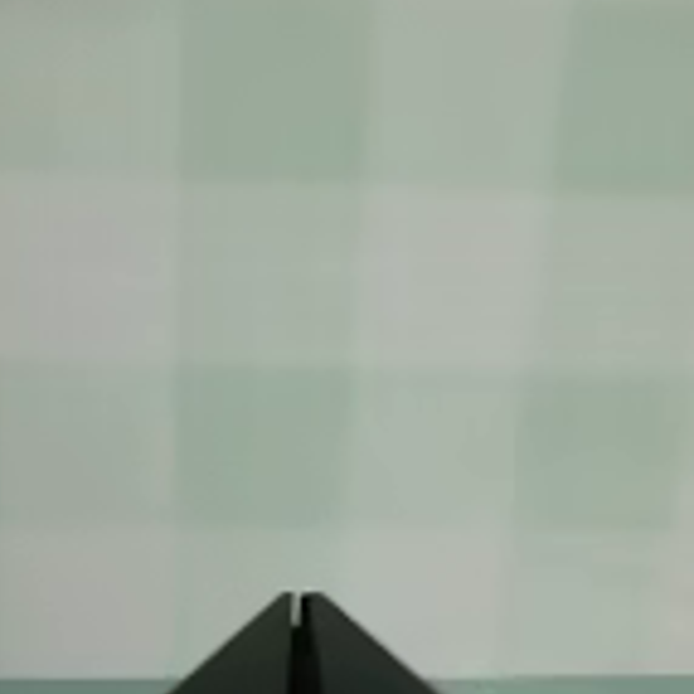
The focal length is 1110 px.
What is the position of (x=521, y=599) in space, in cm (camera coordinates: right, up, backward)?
(4.7, -6.8, -30.0)

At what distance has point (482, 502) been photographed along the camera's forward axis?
0.952 ft

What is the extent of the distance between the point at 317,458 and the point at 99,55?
0.359 ft

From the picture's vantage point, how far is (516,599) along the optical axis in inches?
11.79

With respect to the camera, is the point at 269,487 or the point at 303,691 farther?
the point at 269,487

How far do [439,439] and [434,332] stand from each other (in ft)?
0.092

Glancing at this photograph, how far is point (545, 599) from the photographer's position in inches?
11.85

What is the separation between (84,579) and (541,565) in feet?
0.395

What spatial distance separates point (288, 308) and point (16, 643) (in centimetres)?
11.3

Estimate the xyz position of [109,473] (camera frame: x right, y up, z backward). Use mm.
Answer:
(-59, -31, -274)

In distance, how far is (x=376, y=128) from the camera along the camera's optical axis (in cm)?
26.0

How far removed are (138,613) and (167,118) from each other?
12.6cm

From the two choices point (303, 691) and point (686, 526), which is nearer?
point (303, 691)

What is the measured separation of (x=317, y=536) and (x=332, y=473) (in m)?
0.018

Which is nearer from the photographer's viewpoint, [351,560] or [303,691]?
[303,691]

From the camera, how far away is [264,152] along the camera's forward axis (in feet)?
0.847

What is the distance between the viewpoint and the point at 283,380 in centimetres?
27.4

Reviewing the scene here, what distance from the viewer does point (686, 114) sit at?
0.269 m

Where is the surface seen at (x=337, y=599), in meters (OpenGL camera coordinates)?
(-0.003, -0.067, -0.292)

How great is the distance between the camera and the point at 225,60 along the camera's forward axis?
251 millimetres

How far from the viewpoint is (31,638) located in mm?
283
